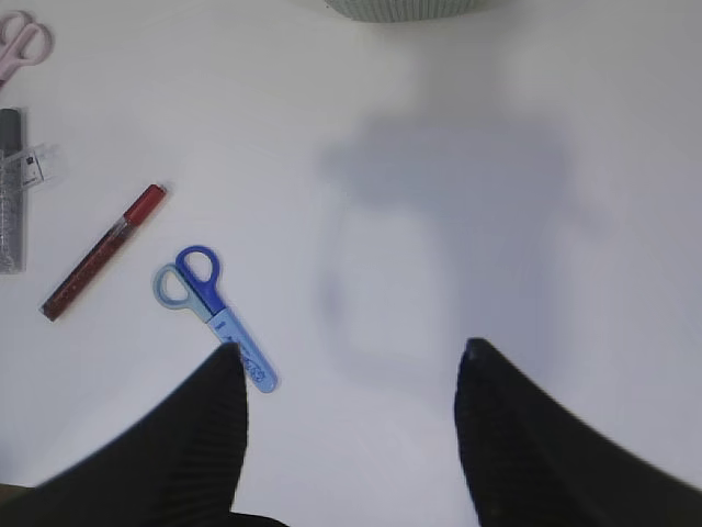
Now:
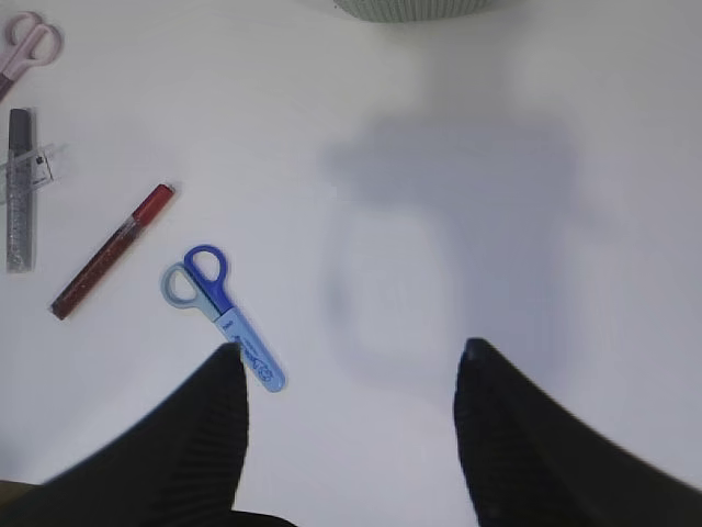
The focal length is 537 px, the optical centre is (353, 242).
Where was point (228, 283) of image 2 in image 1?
[220, 284]
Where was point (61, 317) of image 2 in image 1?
[52, 319]
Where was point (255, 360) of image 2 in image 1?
[247, 361]
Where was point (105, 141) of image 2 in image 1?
[96, 141]
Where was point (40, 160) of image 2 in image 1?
[30, 161]
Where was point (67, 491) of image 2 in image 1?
on the gripper
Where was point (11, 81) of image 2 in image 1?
[2, 81]
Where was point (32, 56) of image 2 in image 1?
[22, 55]
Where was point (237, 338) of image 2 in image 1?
[230, 339]
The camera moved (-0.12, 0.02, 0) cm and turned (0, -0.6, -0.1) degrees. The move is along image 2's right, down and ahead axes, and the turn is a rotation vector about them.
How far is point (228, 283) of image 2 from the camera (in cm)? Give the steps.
Same point in image 1: (220, 284)
Lens distortion: small
Corrected for the turn = (220, 284) rotated by (0, 0.6, 0.1) degrees = (226, 284)
Disparity in x = 226 - 228 = -2 px, too small to triangulate
Depth by eye ≈ 40.5 cm
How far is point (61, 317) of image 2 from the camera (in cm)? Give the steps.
Same point in image 1: (52, 319)
Lens distortion: small
Corrected for the turn = (52, 319) rotated by (0, 0.6, 0.1) degrees = (59, 318)
Disparity in x = 59 - 61 = -2 px, too small to triangulate
Depth by eye ≈ 41.6 cm
